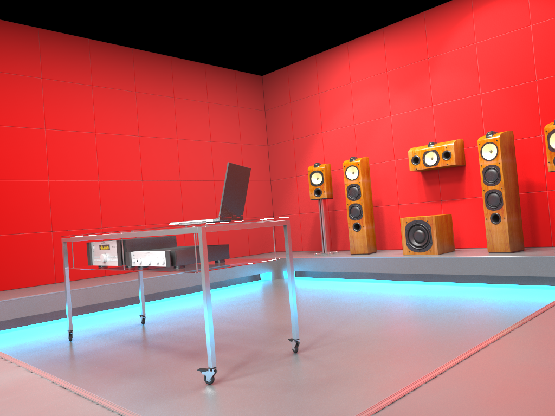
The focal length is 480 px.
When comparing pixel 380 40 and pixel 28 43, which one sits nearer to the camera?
pixel 28 43

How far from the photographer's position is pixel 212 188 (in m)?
6.05

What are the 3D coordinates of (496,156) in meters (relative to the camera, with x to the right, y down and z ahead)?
(1.85, -0.43, 4.06)

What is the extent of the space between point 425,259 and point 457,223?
2.74ft

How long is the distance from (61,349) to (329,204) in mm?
3794

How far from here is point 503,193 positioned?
4.03m

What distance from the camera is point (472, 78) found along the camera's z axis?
472 centimetres

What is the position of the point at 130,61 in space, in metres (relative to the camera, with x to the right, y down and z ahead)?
(-1.64, -1.64, 5.38)

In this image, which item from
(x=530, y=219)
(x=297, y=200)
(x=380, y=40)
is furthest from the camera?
(x=297, y=200)

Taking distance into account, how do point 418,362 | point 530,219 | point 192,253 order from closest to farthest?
1. point 418,362
2. point 192,253
3. point 530,219

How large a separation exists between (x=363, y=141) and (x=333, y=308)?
105 inches

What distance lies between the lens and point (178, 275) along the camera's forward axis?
4672 millimetres

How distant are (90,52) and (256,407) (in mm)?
4480

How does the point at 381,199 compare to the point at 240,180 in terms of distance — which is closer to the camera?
the point at 240,180

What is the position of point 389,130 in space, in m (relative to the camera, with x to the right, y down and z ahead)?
(1.26, -0.87, 5.39)

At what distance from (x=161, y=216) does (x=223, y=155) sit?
1.22m

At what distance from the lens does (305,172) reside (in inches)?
248

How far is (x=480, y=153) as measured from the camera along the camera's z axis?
4.18 m

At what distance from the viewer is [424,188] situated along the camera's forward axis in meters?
5.12

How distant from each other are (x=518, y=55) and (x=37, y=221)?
4741mm

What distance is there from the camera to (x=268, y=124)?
22.2 feet

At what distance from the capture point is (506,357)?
131 cm
